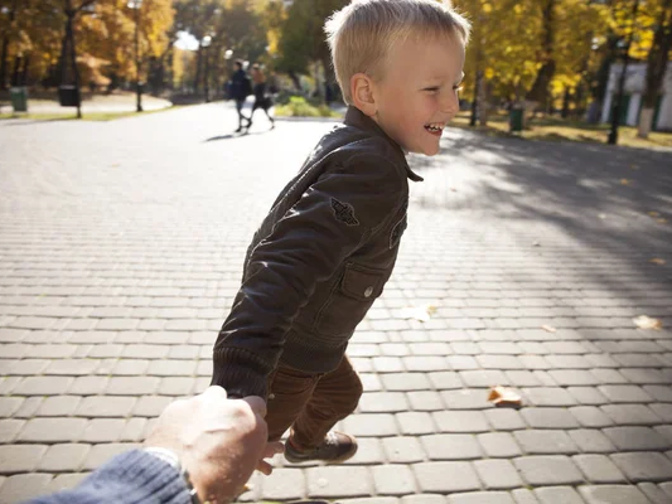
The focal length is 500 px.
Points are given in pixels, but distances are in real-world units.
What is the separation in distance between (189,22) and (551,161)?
63.1 metres

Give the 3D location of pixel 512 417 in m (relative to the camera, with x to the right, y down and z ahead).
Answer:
(0.99, 0.93, 2.80)

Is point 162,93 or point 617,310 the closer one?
point 617,310

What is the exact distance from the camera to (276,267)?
1.20 m

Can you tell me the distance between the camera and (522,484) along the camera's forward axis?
7.58 feet

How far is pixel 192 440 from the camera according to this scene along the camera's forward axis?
0.87 m

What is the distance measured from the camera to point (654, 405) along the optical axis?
117 inches

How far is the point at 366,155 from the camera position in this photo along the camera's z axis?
1.39 meters

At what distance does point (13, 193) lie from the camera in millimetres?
7496

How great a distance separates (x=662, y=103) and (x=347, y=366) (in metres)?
42.7

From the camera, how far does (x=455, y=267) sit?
5.16 metres

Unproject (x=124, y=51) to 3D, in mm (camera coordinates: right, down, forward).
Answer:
(-19235, -18267, 45465)

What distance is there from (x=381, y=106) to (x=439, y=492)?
1.73m

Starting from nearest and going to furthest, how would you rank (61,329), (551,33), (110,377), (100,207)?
(110,377) < (61,329) < (100,207) < (551,33)

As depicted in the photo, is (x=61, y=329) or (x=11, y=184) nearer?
(x=61, y=329)

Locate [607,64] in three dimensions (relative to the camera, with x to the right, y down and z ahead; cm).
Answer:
(2279, -1574, 4182)

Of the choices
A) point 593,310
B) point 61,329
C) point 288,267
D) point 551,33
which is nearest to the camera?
point 288,267

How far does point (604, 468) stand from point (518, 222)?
196 inches

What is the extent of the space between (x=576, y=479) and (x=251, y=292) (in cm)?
204

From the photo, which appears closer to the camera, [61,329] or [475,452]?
[475,452]

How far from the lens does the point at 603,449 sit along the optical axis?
2.56 metres

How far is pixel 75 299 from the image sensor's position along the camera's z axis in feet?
13.5

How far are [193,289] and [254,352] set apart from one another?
3504mm
